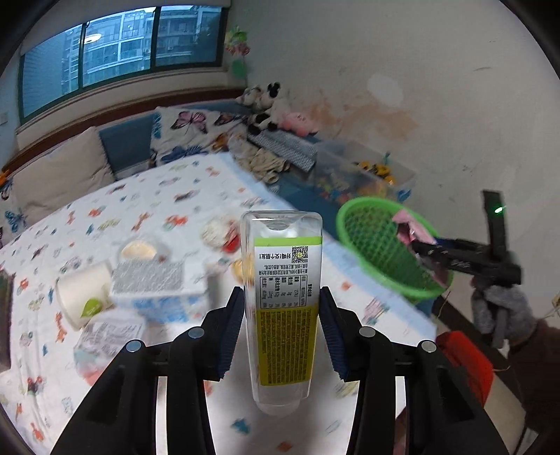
Suppose the picture is rotated 270 degrees counterclockwise. Is the blue-and-white box near [157, 290] then in the bottom or top half? Return JSON. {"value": "top"}
Say the blue-and-white box near [157, 290] is blown rightward. Does it drift toward the middle or the edge of the image? Return JSON. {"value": "the middle"}
